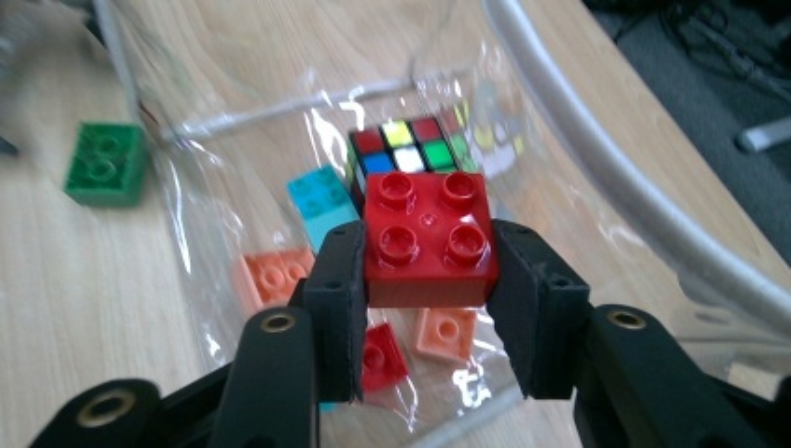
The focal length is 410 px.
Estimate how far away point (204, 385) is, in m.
0.064
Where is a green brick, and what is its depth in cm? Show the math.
Position in the image: (103, 183)
Edges: (99, 207), (113, 124)
Apparent size = √((113 − 99)² + (207 − 124)²) = 84 px
Actual size ≈ 5.2 cm
Distance from the camera = focal length × actual size ÷ apparent size = 410 × 5.2 ÷ 84 = 25.4 cm
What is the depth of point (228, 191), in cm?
26.6
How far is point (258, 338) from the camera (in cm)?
6.5
